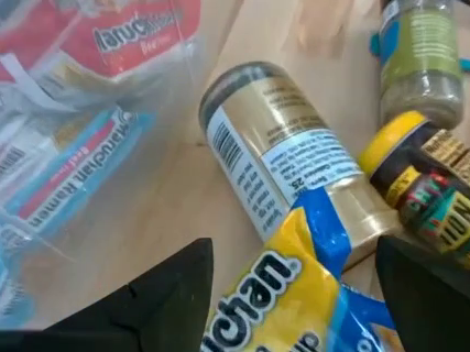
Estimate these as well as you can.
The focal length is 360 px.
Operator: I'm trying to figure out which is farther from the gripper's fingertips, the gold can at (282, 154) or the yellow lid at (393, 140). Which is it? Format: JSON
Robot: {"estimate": "yellow lid"}
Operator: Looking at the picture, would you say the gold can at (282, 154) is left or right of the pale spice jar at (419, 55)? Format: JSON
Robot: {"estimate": "left"}
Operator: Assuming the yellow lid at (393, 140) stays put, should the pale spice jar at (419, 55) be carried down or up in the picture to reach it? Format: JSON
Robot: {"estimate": "down"}
